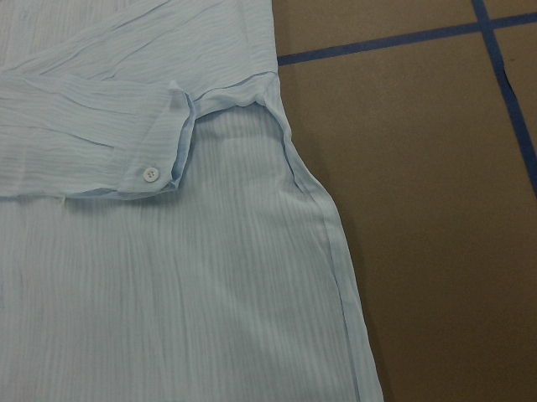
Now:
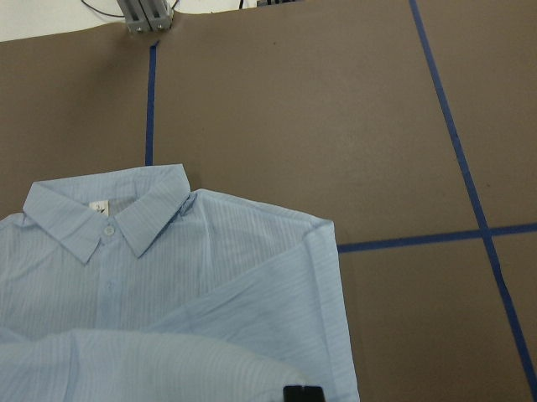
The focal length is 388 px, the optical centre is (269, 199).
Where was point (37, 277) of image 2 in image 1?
out of view
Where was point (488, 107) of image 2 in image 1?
out of view
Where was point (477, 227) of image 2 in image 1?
[474, 20]
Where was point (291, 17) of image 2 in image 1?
out of view
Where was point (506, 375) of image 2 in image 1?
[506, 191]
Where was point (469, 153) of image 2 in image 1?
out of view
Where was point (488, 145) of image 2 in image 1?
out of view
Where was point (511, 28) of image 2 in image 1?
out of view
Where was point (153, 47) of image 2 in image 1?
out of view
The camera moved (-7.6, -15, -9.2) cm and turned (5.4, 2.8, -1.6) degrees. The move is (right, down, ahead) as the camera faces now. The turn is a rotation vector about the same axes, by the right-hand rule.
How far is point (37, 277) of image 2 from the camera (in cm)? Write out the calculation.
Same point in image 1: out of view, so can't triangulate
Estimated depth: about 46.1 cm
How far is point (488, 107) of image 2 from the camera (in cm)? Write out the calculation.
Same point in image 1: out of view, so can't triangulate
Estimated depth: about 50.8 cm
